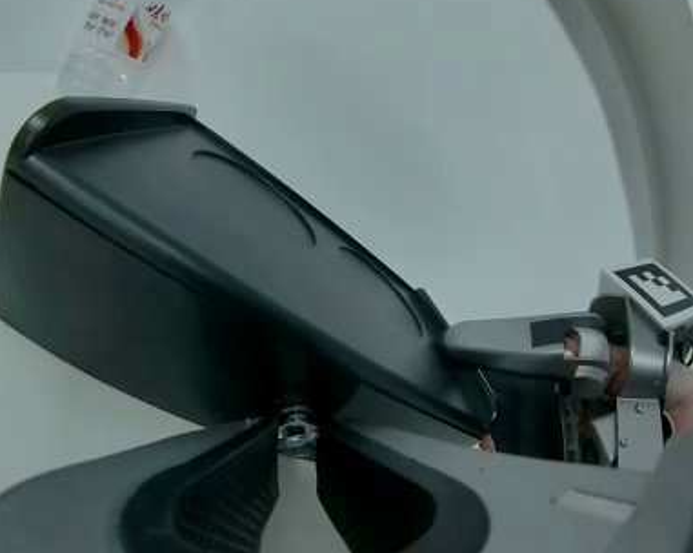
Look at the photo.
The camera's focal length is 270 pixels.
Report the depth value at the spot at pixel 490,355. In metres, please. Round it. 0.16
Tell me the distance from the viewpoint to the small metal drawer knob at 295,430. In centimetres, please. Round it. 10
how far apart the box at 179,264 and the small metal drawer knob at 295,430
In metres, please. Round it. 0.08
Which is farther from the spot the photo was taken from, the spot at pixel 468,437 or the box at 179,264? spot at pixel 468,437
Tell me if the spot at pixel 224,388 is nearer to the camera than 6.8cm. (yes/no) No.
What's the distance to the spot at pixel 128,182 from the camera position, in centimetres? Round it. 7
